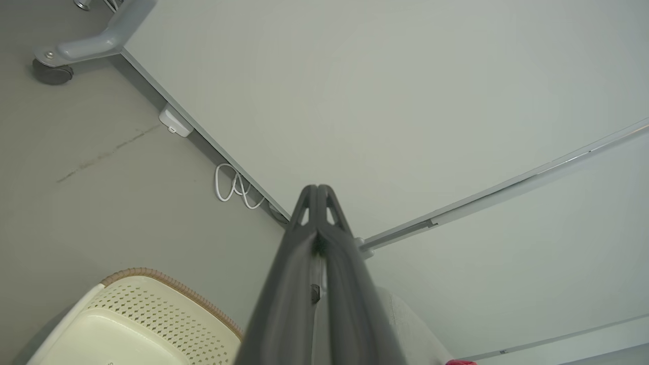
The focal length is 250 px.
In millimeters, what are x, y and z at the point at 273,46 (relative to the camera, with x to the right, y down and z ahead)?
(-126, -315, 601)

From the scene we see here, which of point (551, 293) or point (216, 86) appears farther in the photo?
point (551, 293)

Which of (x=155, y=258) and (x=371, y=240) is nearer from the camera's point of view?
(x=155, y=258)

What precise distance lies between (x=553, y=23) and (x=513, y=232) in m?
0.678

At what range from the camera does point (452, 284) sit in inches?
41.82

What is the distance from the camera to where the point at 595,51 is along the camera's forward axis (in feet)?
1.822

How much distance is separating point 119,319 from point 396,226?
0.794 m

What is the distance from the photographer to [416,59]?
60.0 centimetres

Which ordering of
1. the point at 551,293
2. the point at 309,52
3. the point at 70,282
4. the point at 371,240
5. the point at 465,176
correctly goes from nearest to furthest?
1. the point at 70,282
2. the point at 309,52
3. the point at 465,176
4. the point at 371,240
5. the point at 551,293

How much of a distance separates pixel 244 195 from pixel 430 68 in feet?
2.245

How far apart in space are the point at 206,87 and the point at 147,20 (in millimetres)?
200

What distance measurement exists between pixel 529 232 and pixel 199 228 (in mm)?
1100

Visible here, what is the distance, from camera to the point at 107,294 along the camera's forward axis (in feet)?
1.219

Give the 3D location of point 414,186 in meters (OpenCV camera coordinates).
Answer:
(0.292, 0.040, 0.803)

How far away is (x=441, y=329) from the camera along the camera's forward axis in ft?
4.150

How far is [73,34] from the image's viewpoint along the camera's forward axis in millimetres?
597

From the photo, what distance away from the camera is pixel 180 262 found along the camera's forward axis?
567 mm

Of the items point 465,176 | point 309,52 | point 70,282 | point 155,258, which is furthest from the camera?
point 465,176

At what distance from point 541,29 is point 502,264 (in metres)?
0.852

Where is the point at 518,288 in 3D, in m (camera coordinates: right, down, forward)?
(0.846, 0.498, 1.046)

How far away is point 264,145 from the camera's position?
0.752m

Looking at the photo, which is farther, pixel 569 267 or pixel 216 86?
pixel 569 267

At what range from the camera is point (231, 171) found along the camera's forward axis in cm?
86.6
